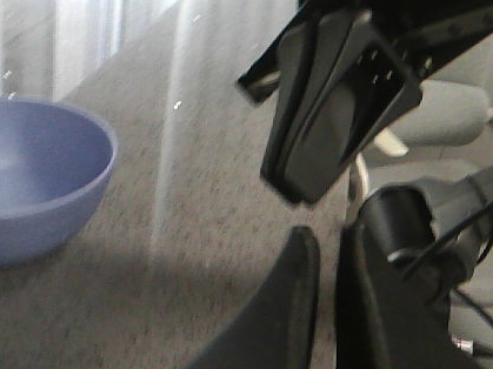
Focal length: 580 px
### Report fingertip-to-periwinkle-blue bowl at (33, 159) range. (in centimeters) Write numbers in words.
forty-one centimetres

